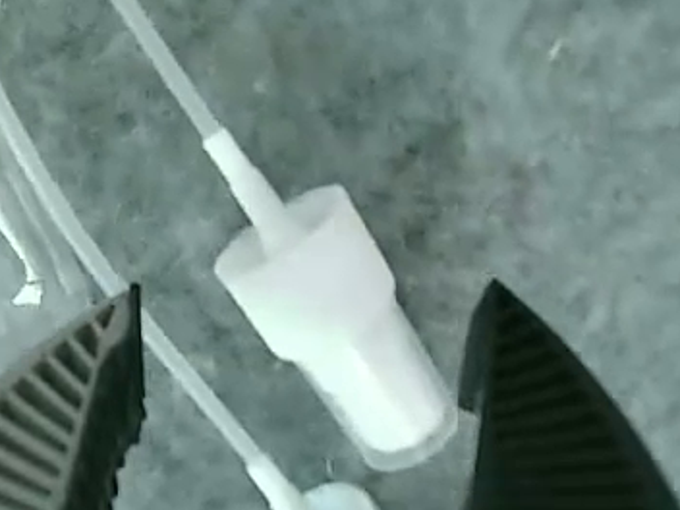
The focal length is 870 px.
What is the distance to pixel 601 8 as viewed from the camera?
0.14 metres

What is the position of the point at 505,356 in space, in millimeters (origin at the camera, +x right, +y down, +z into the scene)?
(20, 13, 113)

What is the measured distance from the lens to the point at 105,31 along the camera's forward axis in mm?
141

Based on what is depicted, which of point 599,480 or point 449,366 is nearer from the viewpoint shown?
point 599,480

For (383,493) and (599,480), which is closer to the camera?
(599,480)

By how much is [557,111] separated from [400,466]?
0.219 ft

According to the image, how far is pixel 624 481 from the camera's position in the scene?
93 mm

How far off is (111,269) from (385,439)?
5.6 centimetres

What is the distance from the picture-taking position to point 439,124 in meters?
0.15

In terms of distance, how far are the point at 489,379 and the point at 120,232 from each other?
0.234 ft

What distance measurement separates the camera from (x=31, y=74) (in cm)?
14.2

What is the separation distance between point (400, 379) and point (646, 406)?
0.148 feet

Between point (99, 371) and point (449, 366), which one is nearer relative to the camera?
point (99, 371)

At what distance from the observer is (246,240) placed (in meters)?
0.14

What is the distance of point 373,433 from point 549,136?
5.8 cm

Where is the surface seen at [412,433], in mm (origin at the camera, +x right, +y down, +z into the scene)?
(12, 30, 151)

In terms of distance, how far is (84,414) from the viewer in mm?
103

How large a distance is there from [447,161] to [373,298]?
0.089 ft

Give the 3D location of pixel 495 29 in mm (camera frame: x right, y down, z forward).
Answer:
(25, -36, 143)

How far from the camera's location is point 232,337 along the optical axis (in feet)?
0.51

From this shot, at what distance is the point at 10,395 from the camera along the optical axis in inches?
4.04
